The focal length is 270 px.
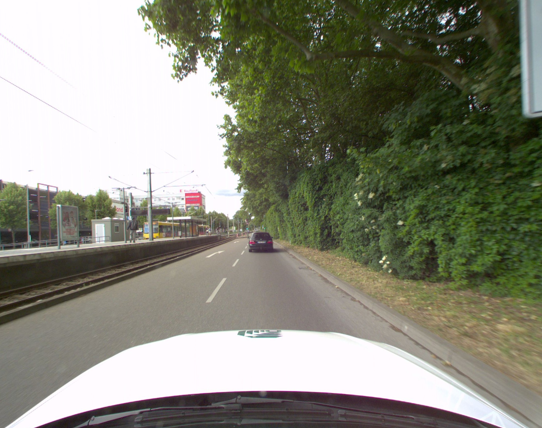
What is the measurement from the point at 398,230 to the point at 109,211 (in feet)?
197

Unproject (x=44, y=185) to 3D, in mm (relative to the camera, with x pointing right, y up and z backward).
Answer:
(-43814, 5474, -49539)

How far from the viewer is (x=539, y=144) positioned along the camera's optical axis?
4908 millimetres

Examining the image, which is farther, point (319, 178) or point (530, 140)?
point (319, 178)

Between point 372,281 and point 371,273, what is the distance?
1.20 metres

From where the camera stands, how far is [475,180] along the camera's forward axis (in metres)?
5.60

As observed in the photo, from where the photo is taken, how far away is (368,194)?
7.38 m

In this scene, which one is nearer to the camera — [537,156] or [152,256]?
[537,156]

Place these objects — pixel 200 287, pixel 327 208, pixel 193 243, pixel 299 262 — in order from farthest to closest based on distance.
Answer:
pixel 193 243 > pixel 327 208 > pixel 299 262 > pixel 200 287

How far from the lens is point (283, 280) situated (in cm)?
822

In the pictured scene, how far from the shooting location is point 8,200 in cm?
3301

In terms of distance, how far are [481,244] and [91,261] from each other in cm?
1524

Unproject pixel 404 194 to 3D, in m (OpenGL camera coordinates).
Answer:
(3.09, 0.44, -6.50)

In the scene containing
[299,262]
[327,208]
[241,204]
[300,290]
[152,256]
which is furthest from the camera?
[241,204]

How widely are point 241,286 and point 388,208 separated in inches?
174

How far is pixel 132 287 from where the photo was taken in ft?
24.0

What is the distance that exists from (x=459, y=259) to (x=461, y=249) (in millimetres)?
183

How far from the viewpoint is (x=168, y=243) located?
73.6 ft

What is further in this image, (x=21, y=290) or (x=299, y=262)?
(x=299, y=262)

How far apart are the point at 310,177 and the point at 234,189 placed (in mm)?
20365

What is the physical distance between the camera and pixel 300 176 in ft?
53.6

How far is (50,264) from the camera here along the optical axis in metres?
10.3

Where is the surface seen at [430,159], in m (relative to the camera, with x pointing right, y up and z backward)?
(3.27, 1.09, -5.79)
